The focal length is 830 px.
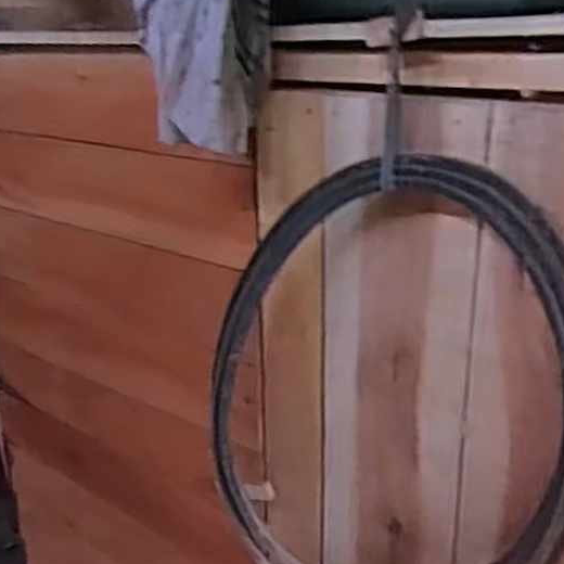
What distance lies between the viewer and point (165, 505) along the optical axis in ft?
4.236

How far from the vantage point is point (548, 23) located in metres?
0.760

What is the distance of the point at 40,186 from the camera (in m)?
1.237

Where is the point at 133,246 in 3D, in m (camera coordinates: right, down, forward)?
(-0.216, -0.051, 1.201)

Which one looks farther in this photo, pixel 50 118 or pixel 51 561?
pixel 51 561

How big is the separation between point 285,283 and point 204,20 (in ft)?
1.084

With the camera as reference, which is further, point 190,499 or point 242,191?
point 190,499

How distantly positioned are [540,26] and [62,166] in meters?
0.698

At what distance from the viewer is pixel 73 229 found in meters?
1.253

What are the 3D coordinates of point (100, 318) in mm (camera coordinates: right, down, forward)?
(-283, 56, 1269)

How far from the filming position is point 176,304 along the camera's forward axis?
1.173 meters

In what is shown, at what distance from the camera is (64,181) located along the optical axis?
1217 millimetres

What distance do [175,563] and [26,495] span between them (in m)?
0.461

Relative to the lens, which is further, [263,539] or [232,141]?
[263,539]

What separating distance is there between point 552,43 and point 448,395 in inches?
14.55

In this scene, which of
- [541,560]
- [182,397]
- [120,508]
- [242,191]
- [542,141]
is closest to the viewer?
[542,141]

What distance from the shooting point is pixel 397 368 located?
0.960m

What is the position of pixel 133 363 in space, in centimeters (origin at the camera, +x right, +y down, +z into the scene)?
(-22.4, 12.4, 123.5)

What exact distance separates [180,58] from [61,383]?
698 millimetres

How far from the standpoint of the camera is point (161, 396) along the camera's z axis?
118.0 cm

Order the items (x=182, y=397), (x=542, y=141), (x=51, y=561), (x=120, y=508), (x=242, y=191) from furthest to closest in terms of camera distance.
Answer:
(x=51, y=561) > (x=120, y=508) > (x=182, y=397) > (x=242, y=191) > (x=542, y=141)

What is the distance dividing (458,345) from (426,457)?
151 mm

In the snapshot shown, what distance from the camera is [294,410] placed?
1083 millimetres
